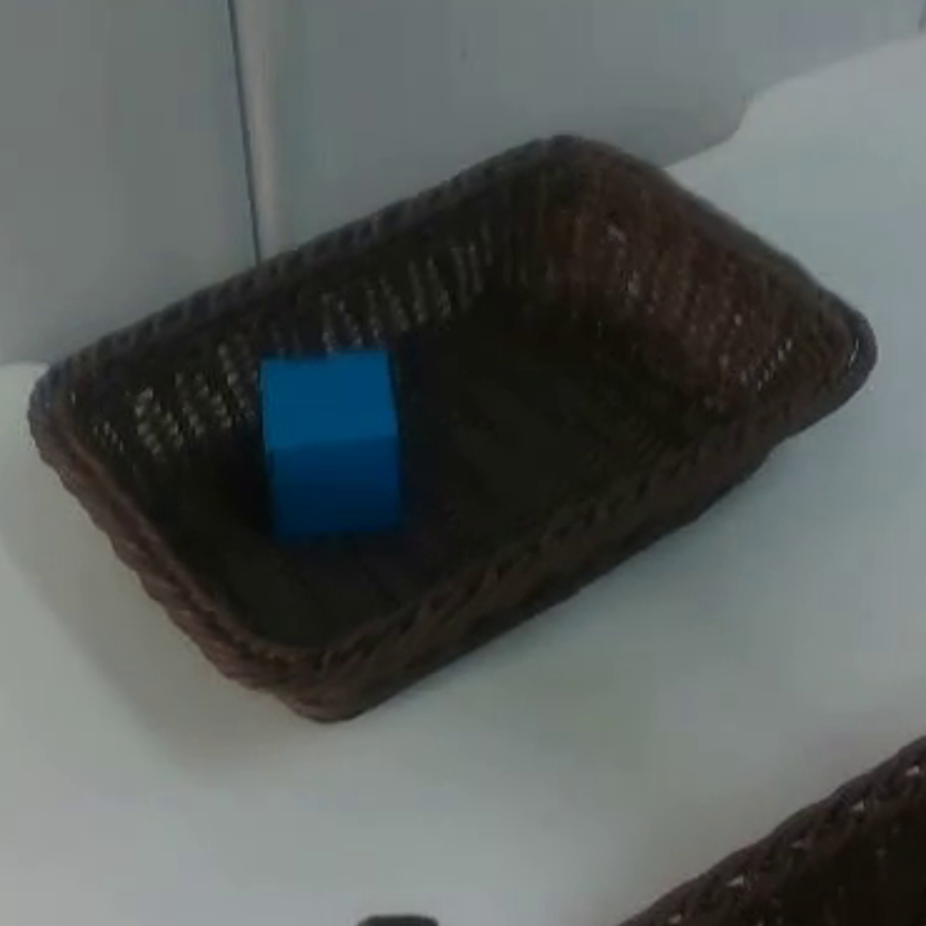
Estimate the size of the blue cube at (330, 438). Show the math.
Actual span ≈ 6.8 cm
Opposite edges: (324, 359), (338, 534)
Span in pixels = √((338 - 324)² + (534 - 359)²) = 176 px
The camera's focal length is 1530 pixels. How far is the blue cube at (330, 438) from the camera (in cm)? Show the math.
Depth = focal length · actual span / span in pixels = 1530 · 6.8 / 176 = 59.1 cm
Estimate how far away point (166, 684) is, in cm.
58.6
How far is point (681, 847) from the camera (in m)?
0.532
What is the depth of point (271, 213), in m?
0.718
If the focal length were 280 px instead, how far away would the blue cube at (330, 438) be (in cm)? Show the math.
Depth = focal length · actual span / span in pixels = 280 · 6.8 / 176 = 10.8 cm
